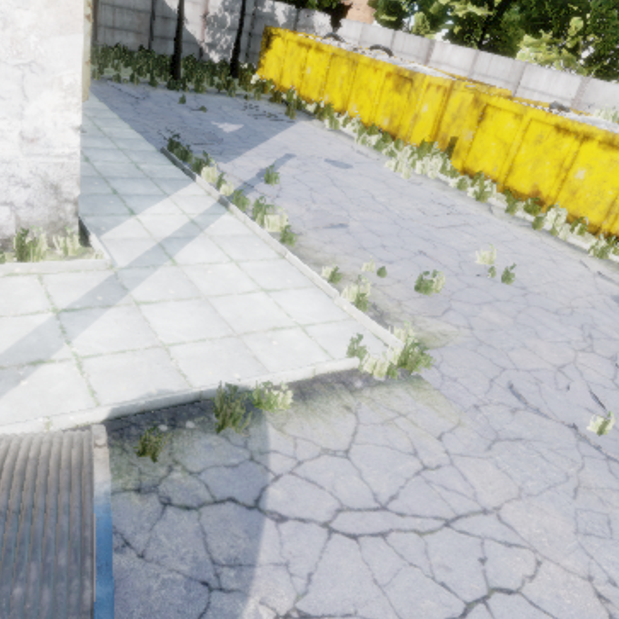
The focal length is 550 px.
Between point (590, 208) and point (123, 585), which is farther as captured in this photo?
point (590, 208)

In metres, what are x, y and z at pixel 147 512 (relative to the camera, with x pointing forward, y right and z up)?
(4.36, -1.34, -1.67)

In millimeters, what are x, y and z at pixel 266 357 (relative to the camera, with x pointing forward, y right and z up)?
(6741, -546, -601)

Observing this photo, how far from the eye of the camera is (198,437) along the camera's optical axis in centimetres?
525

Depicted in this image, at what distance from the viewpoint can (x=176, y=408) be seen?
5.53 metres

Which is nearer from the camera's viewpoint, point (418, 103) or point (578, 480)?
point (578, 480)

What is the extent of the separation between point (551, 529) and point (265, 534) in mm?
2846

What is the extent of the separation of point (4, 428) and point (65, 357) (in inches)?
53.0

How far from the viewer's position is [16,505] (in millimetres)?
1847

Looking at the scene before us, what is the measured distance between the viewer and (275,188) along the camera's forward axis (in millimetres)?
12985

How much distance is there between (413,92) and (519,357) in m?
14.9

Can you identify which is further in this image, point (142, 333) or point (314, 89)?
point (314, 89)

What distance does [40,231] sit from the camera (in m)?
7.59

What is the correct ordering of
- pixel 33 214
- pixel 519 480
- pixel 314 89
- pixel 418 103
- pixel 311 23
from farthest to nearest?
1. pixel 311 23
2. pixel 314 89
3. pixel 418 103
4. pixel 33 214
5. pixel 519 480

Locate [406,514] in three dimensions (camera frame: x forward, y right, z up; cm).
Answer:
(506, 88, -190)

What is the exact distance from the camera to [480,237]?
43.5ft

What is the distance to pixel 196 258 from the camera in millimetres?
8713

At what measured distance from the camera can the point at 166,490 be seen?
4606 millimetres

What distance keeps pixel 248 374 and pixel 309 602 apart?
280 centimetres

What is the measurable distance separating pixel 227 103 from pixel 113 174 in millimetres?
11205

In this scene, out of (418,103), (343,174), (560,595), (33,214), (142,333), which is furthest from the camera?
(418,103)

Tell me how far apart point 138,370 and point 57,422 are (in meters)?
1.22

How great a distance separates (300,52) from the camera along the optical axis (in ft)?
84.0
